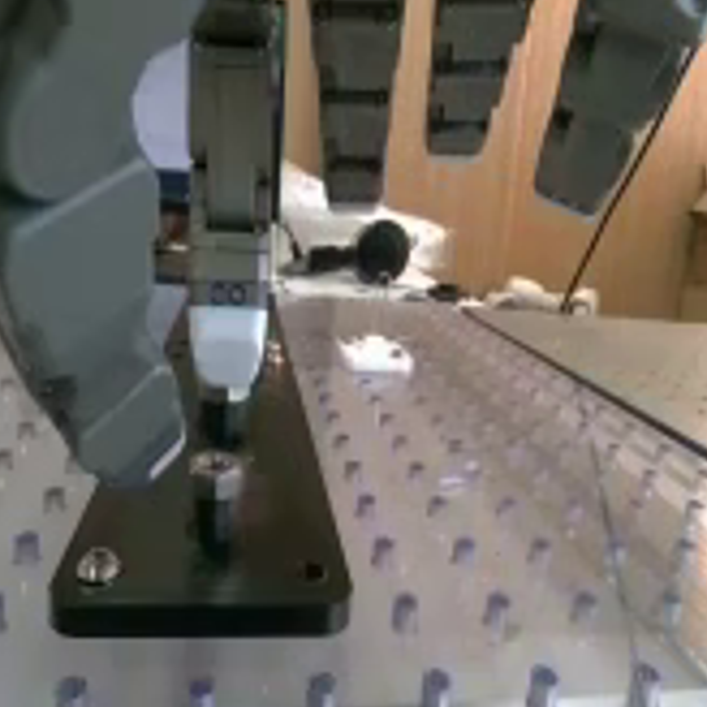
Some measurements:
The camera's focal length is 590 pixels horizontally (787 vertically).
> Estimate depth: the smaller nut seen at [217, 472].
Options: 7.7 centimetres | 29.3 centimetres | 4.0 centimetres | 15.0 centimetres
15.0 centimetres
> What's the camera's distance to the spot at [2, 28]?
Options: 3.4 centimetres | 10.2 centimetres | 5.9 centimetres
5.9 centimetres
> In the actual world, the smaller nut seen at [217, 472] is how far from the spot at [75, 562]?
Options: 5.6 centimetres | 3.7 centimetres
3.7 centimetres
